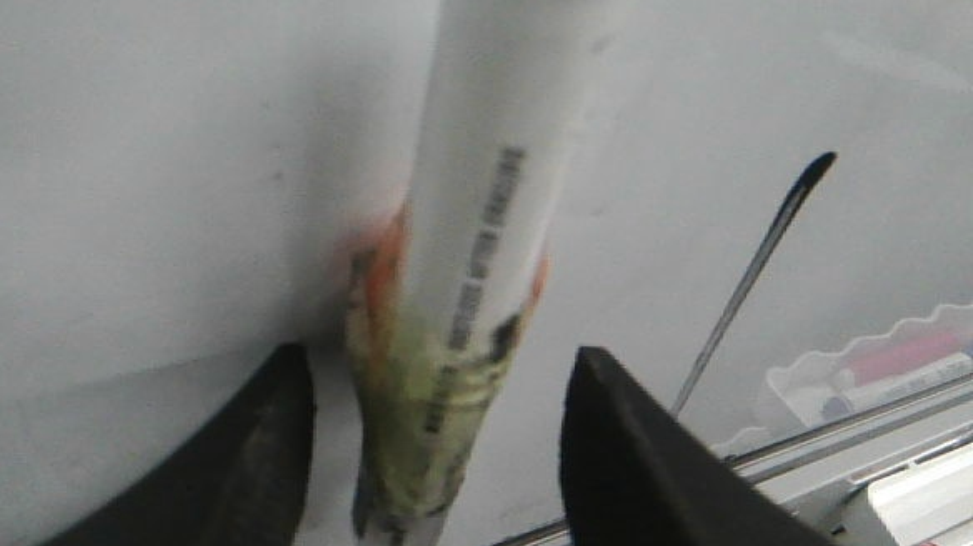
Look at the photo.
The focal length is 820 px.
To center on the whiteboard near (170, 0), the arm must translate left.
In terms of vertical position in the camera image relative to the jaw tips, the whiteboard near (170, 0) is further up.
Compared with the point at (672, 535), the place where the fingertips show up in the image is higher.
